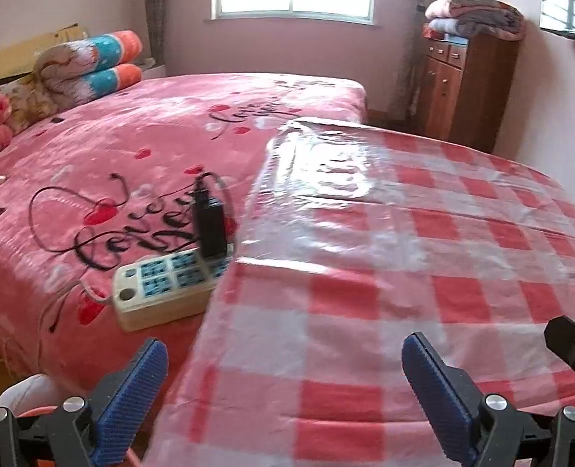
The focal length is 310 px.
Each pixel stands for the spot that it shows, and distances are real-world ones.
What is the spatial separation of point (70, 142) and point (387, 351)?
1148mm

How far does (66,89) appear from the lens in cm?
129.0

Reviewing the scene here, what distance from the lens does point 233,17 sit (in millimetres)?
2227

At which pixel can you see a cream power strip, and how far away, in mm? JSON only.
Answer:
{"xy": [168, 288], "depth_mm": 322}

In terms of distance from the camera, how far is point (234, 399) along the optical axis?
0.576 ft

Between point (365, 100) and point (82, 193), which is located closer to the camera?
point (82, 193)

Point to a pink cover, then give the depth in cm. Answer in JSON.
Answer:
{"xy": [128, 152], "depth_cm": 73.7}

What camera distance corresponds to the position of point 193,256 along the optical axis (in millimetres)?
381

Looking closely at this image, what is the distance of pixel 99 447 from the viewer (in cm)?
5.3

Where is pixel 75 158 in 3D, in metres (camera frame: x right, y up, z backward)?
(-0.635, 0.239, -0.750)

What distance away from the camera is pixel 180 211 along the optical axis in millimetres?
508

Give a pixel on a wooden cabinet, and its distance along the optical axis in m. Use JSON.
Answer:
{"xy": [463, 88], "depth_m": 1.301}

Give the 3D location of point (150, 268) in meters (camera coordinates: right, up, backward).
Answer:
(-0.172, -0.041, -0.357)

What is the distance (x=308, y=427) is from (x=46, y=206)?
710mm

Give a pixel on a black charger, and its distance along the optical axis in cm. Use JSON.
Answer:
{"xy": [208, 222], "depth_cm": 35.8}

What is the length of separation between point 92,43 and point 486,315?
6.717 ft

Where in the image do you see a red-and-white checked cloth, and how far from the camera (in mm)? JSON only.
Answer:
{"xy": [388, 288], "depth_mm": 252}

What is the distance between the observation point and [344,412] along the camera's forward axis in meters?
0.171

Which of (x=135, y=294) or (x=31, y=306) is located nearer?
(x=135, y=294)

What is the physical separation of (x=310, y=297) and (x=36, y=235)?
0.559 m

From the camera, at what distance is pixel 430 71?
181.0cm

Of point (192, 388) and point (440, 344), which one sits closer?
point (192, 388)
